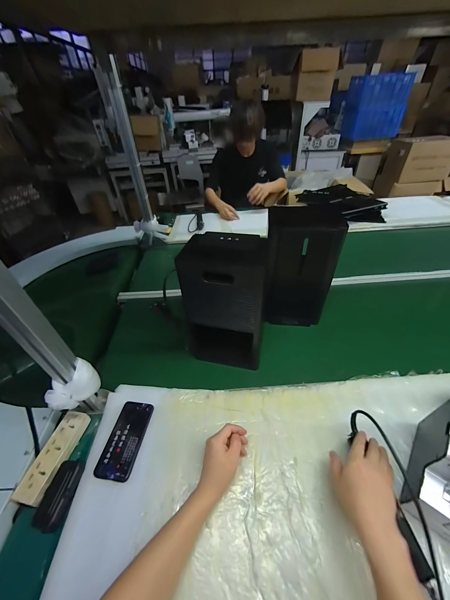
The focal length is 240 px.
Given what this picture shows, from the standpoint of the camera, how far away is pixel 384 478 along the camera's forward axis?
0.40m

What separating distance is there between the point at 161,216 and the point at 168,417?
4.074 ft

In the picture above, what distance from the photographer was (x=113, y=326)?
33.38 inches

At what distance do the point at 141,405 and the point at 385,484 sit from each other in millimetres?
514

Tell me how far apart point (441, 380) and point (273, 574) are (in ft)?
1.89

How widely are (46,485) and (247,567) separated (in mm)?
410

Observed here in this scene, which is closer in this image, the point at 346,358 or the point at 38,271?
the point at 346,358

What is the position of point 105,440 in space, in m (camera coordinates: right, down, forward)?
(-0.271, 0.318, 0.544)

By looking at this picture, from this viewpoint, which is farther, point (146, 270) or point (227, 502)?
point (146, 270)

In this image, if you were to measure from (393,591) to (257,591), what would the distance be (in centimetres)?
20.1

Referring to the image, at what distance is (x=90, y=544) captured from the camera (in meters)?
0.42

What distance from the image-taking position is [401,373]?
2.106 feet

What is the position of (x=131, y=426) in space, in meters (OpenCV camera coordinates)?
(-0.218, 0.294, 0.556)

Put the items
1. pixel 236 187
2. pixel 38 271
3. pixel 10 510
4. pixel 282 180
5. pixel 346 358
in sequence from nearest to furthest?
pixel 10 510
pixel 346 358
pixel 38 271
pixel 282 180
pixel 236 187

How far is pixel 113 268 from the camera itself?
1163 mm

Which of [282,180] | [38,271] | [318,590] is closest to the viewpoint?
[318,590]

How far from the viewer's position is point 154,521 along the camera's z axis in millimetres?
446

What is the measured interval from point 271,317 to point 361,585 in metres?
0.58

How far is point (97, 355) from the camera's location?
0.77 m

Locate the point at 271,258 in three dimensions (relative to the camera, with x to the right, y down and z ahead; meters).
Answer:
(0.127, -0.113, 0.639)

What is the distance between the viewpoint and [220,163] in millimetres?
1748

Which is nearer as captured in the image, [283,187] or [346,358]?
[346,358]

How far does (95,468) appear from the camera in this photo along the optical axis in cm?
50.4
